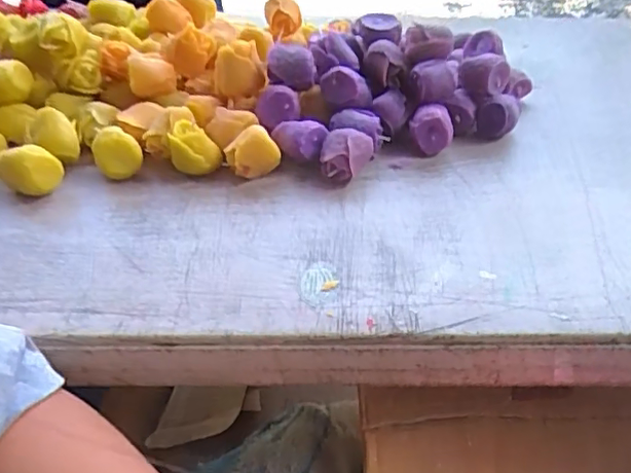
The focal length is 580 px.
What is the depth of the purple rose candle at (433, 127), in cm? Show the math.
Edge pixels: (431, 104), (431, 157)
Real size ≈ 4.6 cm
Apparent size = 157 - 104 = 53 px
Depth = focal length · real size / apparent size = 580 · 4.6 / 53 = 50.3 cm
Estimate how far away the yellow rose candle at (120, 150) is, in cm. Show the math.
Edge pixels: (116, 125), (116, 181)
Real size ≈ 4.4 cm
Apparent size = 181 - 125 = 56 px
Depth = focal length · real size / apparent size = 580 · 4.4 / 56 = 45.6 cm
